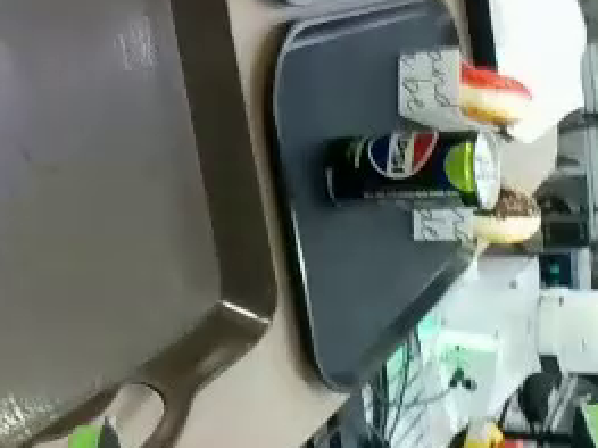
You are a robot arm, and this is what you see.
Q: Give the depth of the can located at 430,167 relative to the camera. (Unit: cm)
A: 52.3 centimetres.
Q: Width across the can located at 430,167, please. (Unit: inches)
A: 1.8 inches.
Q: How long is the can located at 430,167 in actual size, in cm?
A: 11.9 centimetres.
